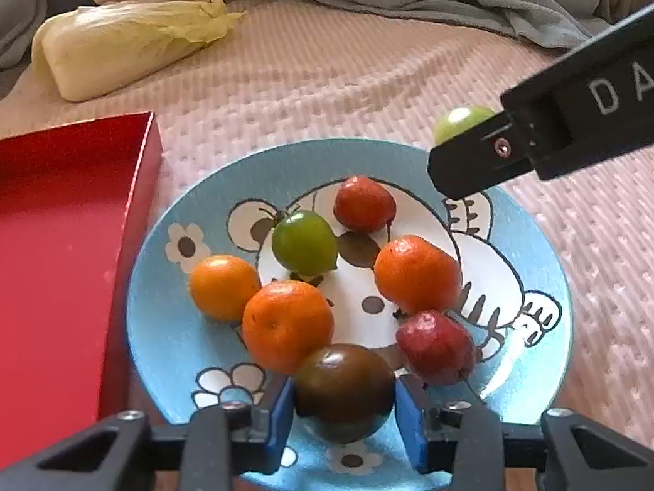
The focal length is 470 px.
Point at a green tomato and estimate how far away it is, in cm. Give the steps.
Pixel: (302, 241)
Edge pixels: (285, 216), (324, 274)
Apparent size = √((324 − 285)² + (274 − 216)²) = 70 px
Physical size ≈ 3.5 cm
Distance = focal length × physical size / apparent size = 470 × 3.5 / 70 = 23.5 cm
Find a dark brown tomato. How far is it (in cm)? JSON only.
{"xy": [343, 391], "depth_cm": 14.4}
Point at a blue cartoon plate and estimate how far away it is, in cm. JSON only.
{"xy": [151, 325], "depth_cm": 19.1}
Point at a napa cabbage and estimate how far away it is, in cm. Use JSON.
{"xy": [125, 42], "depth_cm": 33.4}
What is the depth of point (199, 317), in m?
0.21
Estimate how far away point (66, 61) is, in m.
0.31
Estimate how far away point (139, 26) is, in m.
0.34
